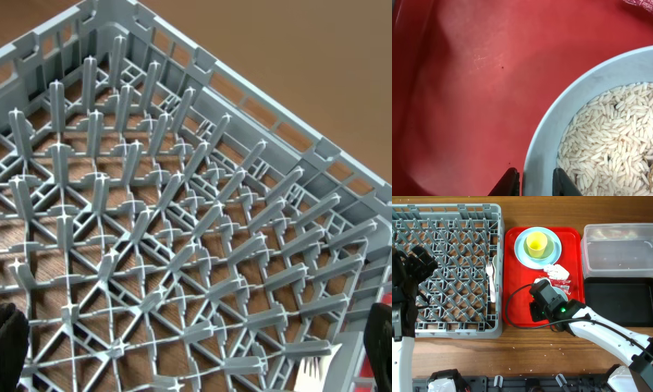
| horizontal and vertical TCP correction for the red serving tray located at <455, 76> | 2.2 in to the left, then 0.8 in up |
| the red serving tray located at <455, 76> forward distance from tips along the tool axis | 2.9 in |
